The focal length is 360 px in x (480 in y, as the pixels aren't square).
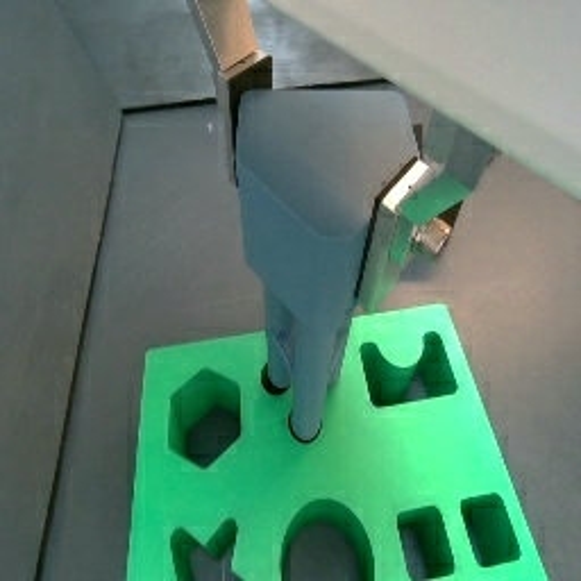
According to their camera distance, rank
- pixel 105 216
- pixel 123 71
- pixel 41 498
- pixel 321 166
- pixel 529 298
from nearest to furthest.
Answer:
1. pixel 321 166
2. pixel 41 498
3. pixel 529 298
4. pixel 105 216
5. pixel 123 71

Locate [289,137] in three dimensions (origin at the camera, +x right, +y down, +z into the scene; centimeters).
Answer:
(0.2, -4.5, 13.6)

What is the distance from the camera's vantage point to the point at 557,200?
1.291 ft

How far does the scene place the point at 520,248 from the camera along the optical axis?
364 millimetres

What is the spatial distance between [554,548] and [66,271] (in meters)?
0.423

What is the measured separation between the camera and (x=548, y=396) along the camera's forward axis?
29.1 cm

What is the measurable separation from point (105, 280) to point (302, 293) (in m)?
0.286

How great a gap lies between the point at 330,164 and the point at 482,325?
26.1 centimetres

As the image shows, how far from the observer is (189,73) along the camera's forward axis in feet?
1.585

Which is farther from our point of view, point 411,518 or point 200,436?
point 200,436

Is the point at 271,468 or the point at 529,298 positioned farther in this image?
the point at 529,298

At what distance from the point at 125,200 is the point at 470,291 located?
0.378m

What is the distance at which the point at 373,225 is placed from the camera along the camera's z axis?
0.121m

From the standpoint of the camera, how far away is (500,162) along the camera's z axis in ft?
1.394

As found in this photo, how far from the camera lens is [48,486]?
0.848 ft

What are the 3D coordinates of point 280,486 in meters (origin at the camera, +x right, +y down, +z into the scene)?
(-0.002, 0.089, 0.216)

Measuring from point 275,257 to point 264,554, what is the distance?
13.4 centimetres

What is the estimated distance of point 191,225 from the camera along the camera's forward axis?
0.387 m

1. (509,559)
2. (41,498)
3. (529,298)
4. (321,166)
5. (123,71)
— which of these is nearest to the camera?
(321,166)

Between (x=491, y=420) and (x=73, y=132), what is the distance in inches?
17.92

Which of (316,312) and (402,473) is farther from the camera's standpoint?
(402,473)

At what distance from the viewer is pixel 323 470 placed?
220 mm

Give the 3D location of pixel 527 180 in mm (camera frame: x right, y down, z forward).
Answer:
(284, -98, 409)
